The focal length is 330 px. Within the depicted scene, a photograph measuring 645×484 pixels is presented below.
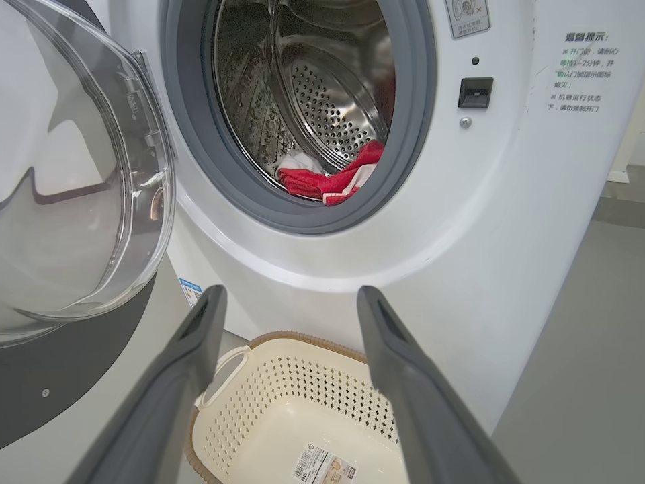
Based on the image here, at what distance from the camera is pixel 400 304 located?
0.373m

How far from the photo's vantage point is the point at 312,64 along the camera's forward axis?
62.7 cm

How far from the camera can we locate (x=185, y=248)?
0.544 meters

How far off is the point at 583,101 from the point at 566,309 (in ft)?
1.904

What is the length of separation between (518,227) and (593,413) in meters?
0.417

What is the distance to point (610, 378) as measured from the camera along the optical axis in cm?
54.5

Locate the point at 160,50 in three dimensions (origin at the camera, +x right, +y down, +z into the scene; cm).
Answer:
(-19.0, -22.5, 35.9)

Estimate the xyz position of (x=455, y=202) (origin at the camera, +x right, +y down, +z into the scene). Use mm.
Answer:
(113, -34, 298)

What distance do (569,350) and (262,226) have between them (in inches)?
21.81

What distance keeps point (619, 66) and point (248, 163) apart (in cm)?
38.9

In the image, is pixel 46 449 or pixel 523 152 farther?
pixel 46 449

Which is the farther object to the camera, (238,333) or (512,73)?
(238,333)

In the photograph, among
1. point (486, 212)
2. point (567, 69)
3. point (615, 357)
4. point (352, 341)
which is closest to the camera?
point (567, 69)

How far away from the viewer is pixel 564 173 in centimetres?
23.9

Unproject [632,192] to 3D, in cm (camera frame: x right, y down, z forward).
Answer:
(75.4, -12.1, 86.8)

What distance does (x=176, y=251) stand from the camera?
56.3 cm

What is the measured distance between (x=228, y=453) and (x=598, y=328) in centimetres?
65.7

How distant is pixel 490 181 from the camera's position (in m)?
0.270

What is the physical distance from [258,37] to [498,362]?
1.943 ft

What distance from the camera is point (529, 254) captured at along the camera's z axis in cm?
28.0

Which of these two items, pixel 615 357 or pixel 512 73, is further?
pixel 615 357

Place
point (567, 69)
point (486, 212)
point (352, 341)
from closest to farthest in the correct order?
point (567, 69) < point (486, 212) < point (352, 341)

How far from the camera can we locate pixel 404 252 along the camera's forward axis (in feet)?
1.151
